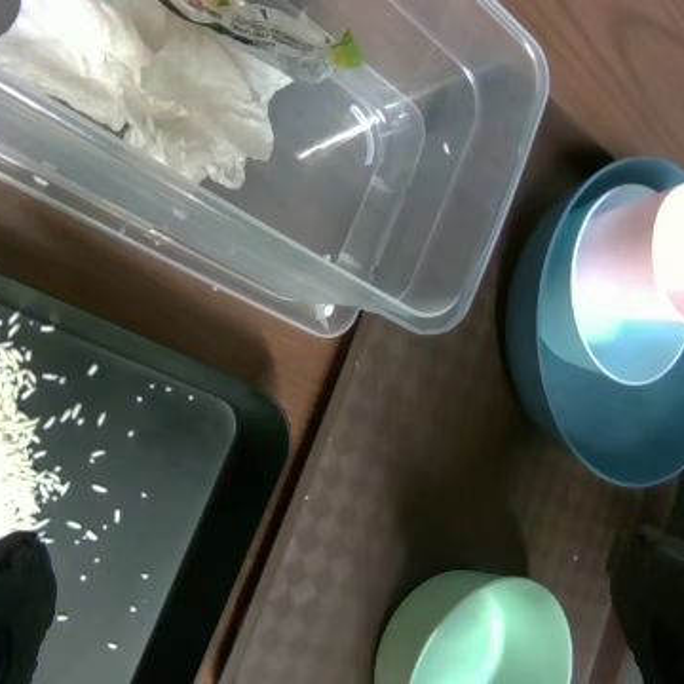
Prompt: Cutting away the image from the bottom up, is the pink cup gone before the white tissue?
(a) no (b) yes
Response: b

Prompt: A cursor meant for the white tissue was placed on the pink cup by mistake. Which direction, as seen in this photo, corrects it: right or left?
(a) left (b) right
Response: a

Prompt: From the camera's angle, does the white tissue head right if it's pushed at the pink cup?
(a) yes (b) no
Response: a

